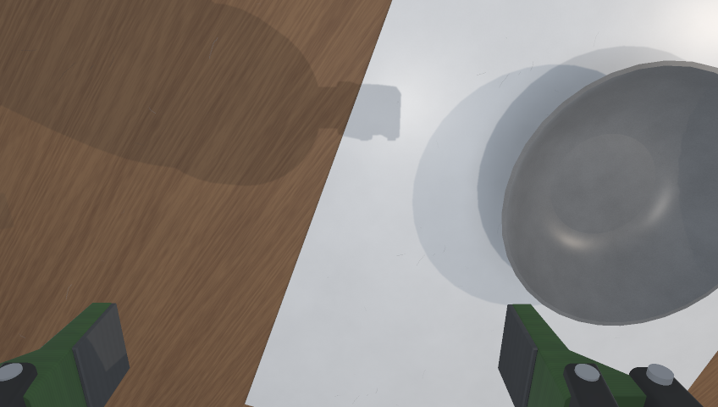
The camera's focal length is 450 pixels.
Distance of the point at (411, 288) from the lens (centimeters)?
38 centimeters
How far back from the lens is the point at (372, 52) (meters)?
0.32 meters
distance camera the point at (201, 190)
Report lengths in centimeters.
35 centimeters
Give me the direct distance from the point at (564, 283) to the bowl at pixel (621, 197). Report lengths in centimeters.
8 centimeters
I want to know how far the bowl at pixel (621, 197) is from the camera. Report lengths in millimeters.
351 millimeters
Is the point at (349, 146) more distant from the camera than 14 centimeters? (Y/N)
Y
